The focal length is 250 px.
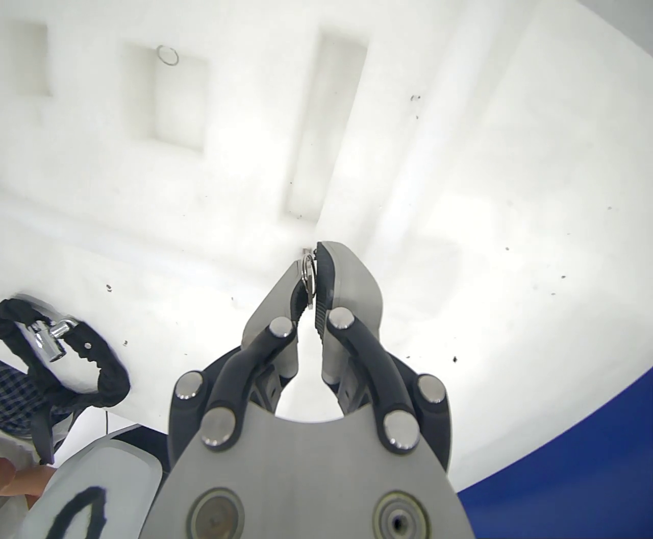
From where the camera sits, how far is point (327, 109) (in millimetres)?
135

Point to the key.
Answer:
(308, 270)

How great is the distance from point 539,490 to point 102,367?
589 mm

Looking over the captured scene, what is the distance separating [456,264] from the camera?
0.18 meters

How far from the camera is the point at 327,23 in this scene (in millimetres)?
114

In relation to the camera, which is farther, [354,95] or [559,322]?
[559,322]

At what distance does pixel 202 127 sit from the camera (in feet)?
0.49

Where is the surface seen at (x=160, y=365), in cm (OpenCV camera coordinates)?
(-19.2, 12.8, 29.4)

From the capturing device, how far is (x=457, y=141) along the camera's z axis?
0.453ft

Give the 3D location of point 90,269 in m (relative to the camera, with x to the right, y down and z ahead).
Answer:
(-0.223, 0.009, 0.233)

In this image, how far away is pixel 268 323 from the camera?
0.09m

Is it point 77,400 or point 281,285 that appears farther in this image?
point 77,400

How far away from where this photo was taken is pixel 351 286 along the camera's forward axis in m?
0.10

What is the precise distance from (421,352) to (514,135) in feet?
0.61

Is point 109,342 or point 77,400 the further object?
point 77,400

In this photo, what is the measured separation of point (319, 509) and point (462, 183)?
171 mm

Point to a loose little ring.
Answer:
(168, 55)

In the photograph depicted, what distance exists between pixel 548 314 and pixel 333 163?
0.21m

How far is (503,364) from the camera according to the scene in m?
0.22
